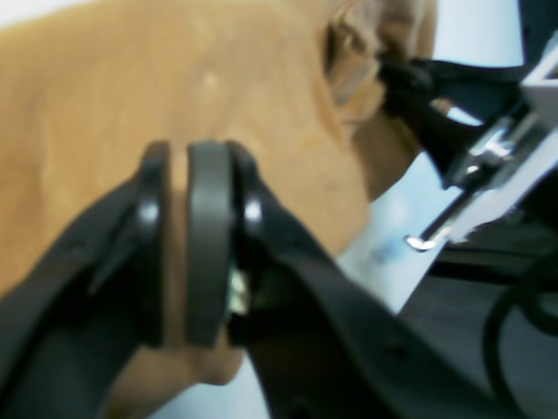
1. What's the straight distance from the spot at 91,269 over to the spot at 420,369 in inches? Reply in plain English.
As the crow flies, the spot at 91,269 to the spot at 420,369 is 2.1 inches.
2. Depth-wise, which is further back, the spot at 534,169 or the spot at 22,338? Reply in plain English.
From the camera's viewpoint, the farther of the spot at 534,169 and the spot at 22,338 is the spot at 534,169.
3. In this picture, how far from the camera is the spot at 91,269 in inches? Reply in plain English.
The depth of the spot at 91,269 is 3.1 inches.
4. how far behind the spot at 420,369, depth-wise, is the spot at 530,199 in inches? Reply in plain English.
From the viewpoint, the spot at 530,199 is farther than the spot at 420,369 by approximately 10.3 inches.
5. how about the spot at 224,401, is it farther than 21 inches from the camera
No.
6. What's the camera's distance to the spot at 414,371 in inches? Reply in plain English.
From where the picture was taken, the spot at 414,371 is about 2.6 inches away.
